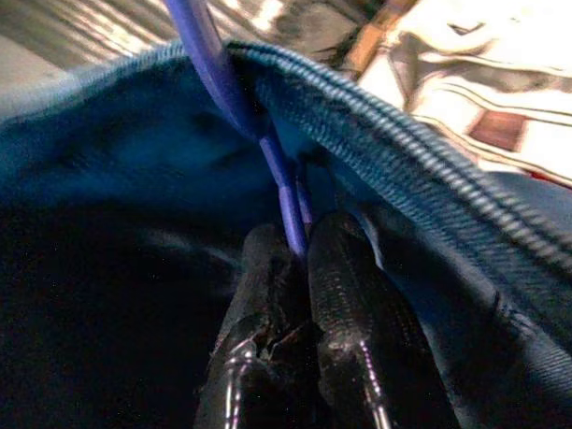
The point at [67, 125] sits 8.9 cm from the camera.
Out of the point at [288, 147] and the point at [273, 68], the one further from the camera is the point at [288, 147].
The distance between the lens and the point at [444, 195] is 6.2 cm.
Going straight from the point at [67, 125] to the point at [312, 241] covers 6.4 cm.
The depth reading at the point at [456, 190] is 6.0 cm.
